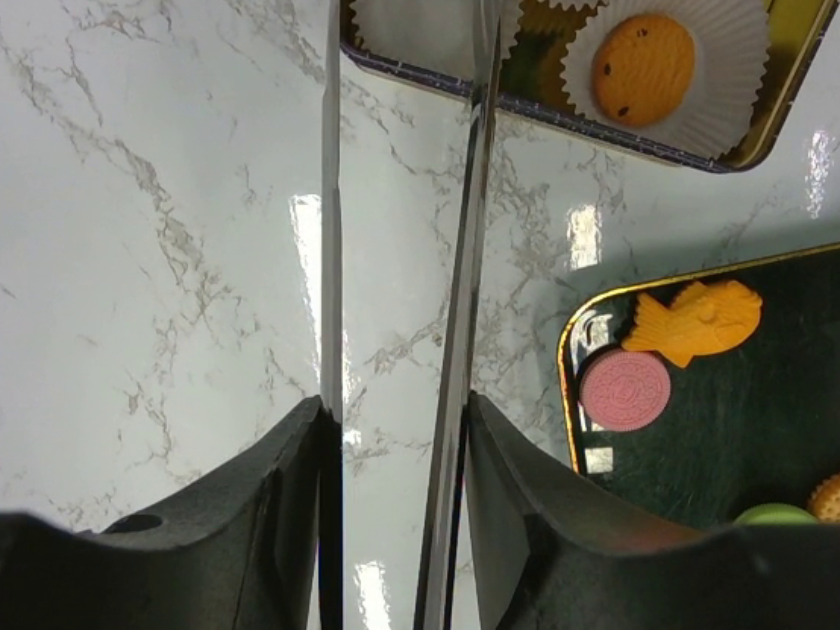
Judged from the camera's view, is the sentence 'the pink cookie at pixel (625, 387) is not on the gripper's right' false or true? false
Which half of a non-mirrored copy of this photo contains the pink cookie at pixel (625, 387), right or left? right
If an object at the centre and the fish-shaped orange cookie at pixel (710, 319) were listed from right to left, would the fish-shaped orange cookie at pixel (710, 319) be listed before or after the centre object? before
